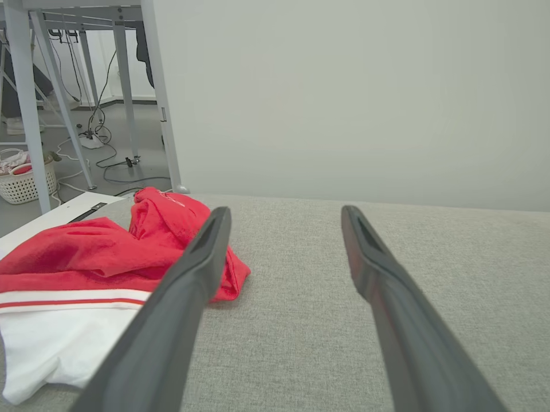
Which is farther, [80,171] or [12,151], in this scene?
[80,171]

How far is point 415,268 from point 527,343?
0.371 ft

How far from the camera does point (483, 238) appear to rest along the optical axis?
376 mm

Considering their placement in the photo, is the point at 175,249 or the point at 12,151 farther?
the point at 12,151

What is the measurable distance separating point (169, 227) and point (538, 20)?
71.2cm

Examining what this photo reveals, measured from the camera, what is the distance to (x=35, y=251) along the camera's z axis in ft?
0.847

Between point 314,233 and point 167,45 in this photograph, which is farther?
point 167,45

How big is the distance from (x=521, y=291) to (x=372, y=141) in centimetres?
41.4

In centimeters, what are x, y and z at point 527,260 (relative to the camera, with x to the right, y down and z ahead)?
(31.2, 6.7, 33.7)

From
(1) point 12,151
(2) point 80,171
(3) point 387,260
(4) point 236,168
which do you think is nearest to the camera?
(3) point 387,260

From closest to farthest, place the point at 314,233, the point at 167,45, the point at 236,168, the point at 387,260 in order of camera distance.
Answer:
1. the point at 387,260
2. the point at 314,233
3. the point at 167,45
4. the point at 236,168

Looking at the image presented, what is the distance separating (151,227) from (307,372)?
8.18 inches

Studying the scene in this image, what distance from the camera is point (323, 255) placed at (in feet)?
1.103

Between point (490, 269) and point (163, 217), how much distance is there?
0.377 meters

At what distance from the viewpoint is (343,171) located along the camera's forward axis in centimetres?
67.5

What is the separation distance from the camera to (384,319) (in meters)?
0.070

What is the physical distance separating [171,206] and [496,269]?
0.383 metres

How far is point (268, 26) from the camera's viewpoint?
53.8 cm

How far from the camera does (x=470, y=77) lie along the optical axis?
0.531 metres

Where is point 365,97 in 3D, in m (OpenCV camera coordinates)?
(0.191, -0.230, 0.581)

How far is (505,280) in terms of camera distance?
306 millimetres

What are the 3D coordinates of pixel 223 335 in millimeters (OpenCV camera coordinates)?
(-45, 114, 249)

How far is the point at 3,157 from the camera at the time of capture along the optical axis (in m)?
1.155
